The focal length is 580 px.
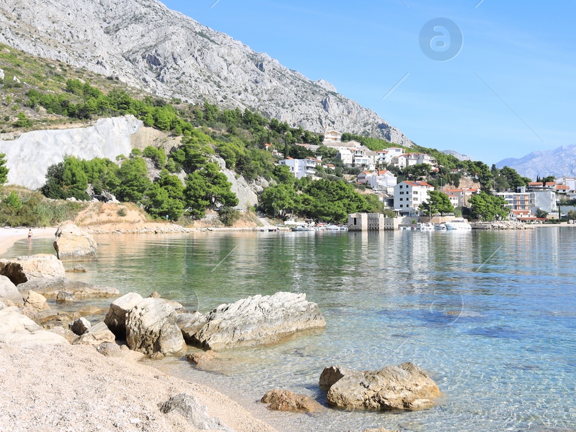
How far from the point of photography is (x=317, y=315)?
1659 cm

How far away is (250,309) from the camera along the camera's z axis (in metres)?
15.6

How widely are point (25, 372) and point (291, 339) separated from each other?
7.10 metres

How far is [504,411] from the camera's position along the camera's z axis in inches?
379

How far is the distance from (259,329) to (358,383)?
5.34m

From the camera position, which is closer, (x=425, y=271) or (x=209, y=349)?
(x=209, y=349)

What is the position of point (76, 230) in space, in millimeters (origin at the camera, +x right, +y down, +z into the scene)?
(-13693, 880, 38473)

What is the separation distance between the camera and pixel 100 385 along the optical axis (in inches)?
368

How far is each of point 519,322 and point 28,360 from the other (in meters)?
13.2

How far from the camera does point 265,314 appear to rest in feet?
51.1

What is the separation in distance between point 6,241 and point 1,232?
10569 mm

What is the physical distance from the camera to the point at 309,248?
53.8 m

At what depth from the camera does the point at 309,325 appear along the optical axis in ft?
52.9

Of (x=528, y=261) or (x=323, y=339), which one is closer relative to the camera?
(x=323, y=339)

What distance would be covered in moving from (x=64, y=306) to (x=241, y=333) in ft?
26.5

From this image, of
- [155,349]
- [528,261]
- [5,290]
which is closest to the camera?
[155,349]

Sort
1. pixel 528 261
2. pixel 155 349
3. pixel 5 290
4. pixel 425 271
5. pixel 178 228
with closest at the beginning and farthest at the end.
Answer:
pixel 155 349 → pixel 5 290 → pixel 425 271 → pixel 528 261 → pixel 178 228

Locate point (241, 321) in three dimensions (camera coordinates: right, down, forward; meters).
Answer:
(-1.16, 2.65, 15.09)

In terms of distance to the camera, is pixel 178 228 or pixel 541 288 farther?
pixel 178 228

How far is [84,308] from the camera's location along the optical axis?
19291 millimetres

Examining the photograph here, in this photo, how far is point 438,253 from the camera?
47.7 meters

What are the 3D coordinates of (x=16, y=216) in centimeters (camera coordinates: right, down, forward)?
(-3109, -4, 6810)

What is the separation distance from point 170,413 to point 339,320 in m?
9.93
